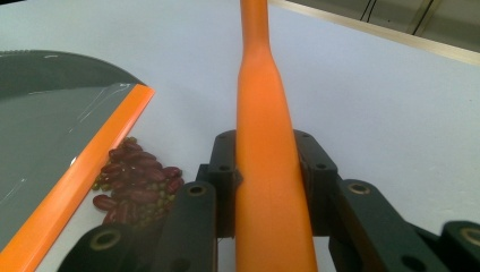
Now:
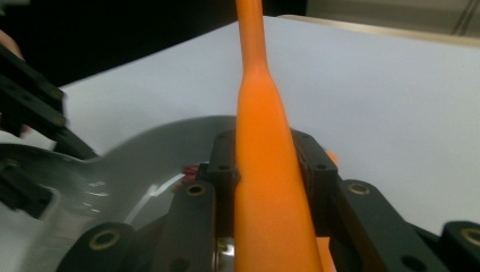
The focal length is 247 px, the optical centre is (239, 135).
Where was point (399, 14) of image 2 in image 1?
out of view
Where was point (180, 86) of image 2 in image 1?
[43, 31]
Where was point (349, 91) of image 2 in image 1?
[202, 45]
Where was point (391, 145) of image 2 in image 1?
[209, 87]
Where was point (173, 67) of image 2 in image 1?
[45, 13]
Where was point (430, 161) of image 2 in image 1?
[231, 98]
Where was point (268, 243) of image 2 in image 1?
moved
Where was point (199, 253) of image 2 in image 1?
on the gripper
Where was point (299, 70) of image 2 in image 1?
[169, 25]
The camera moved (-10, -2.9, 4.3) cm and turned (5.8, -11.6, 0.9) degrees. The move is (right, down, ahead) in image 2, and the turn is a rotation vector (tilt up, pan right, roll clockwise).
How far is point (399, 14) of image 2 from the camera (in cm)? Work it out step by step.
In image 1: out of view, so can't triangulate
Depth ≈ 118.0 cm
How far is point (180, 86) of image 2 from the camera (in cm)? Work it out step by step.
In image 1: (43, 31)
Lens distortion: small
With the camera's turn undone = (43, 31) rotated by (-5.8, 11.6, -0.9) degrees = (118, 72)
Parallax in x = 118 - 180 = -62 px
Pixels from centre = 118 - 239 = -121 px
Depth = (focal length · move right - pixels from centre · move ahead) / parallax = (247 · (-10) - (-121) · 4.3) / (-62) = (-2470 - (-520.3)) / (-62) = -1949.7 / (-62) = 31.4 cm
